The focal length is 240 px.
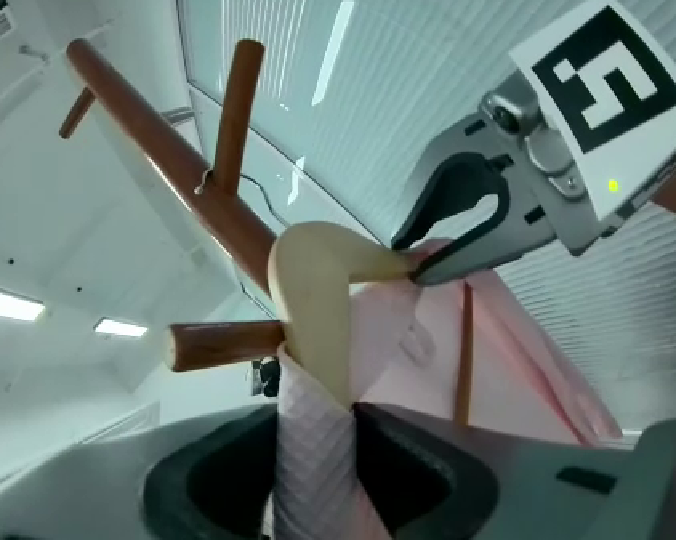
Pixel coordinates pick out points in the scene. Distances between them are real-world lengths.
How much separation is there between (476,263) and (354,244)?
0.074 m

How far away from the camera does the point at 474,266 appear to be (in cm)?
13.7

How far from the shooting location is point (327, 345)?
3.99 inches

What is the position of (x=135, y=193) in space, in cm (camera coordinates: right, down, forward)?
(-161.3, -65.7, 153.9)

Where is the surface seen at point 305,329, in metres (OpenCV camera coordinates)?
(-0.014, 0.026, 0.101)

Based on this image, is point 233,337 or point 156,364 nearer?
point 233,337

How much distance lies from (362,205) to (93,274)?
2367mm

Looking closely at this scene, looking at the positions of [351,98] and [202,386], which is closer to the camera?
[351,98]

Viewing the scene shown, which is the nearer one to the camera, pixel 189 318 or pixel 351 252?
pixel 351 252

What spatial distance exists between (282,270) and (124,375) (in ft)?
12.441

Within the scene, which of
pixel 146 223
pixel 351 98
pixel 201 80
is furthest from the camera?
pixel 146 223

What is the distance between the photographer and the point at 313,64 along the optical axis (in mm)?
458

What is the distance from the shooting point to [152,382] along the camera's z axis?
250.4 cm

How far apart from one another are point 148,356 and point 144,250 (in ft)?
5.226

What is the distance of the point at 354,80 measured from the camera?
1.451ft

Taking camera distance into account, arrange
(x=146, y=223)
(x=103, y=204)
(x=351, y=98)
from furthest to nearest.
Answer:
(x=146, y=223) → (x=103, y=204) → (x=351, y=98)

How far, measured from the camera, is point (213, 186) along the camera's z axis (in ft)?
0.450

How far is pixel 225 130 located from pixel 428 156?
0.434 feet

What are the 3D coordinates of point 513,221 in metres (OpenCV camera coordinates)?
(0.097, -0.028, 0.119)

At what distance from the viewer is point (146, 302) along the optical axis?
7.892 feet

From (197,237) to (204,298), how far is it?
3.223 feet

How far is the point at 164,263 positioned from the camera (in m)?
2.418

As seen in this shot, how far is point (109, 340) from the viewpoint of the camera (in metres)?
1.950
